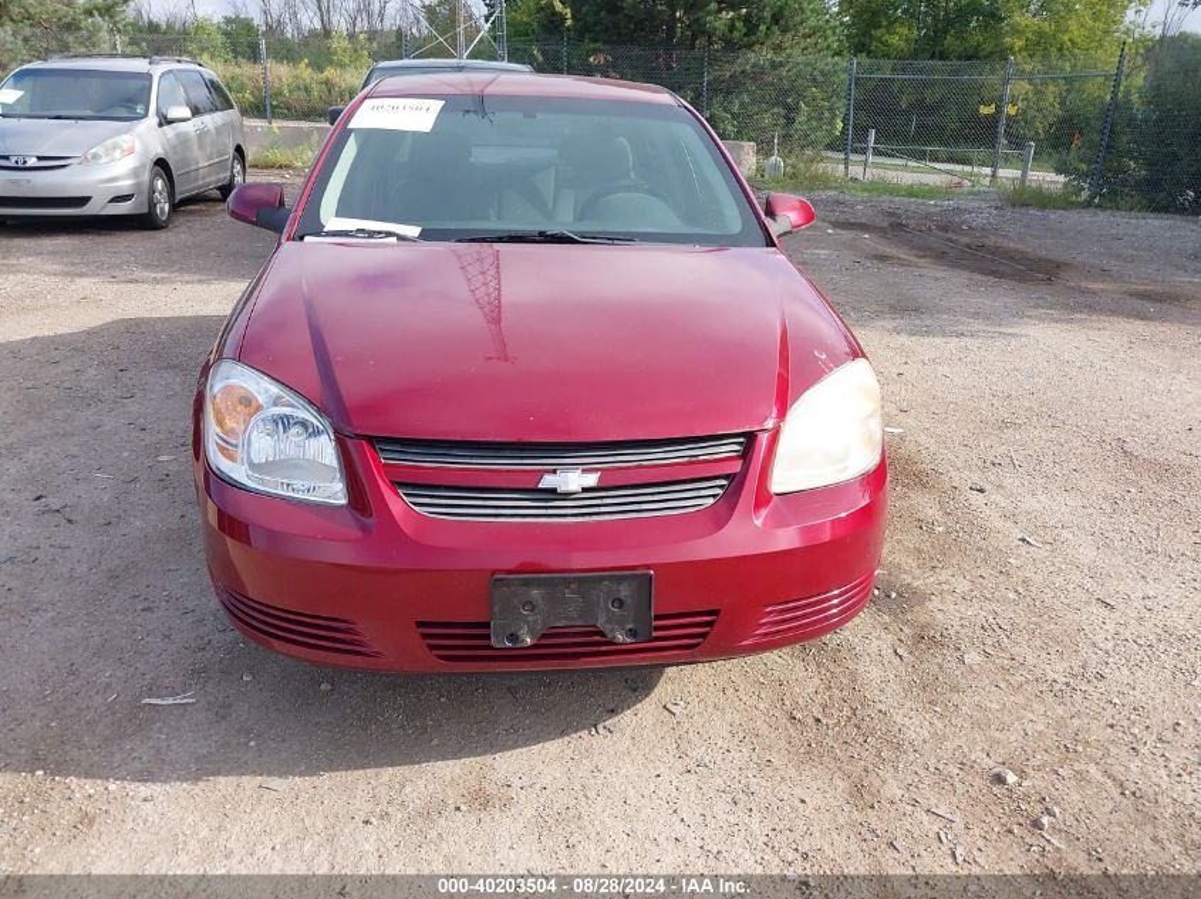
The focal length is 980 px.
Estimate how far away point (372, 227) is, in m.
3.27
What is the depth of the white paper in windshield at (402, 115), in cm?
376.0
